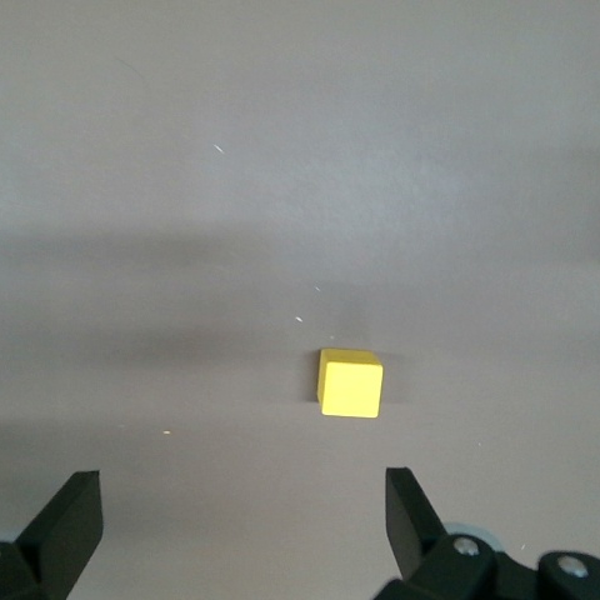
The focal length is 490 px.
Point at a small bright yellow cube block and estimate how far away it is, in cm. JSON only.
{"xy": [351, 374], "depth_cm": 41.6}
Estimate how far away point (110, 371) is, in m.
0.46
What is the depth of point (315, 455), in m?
0.48
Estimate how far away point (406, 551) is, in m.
0.12
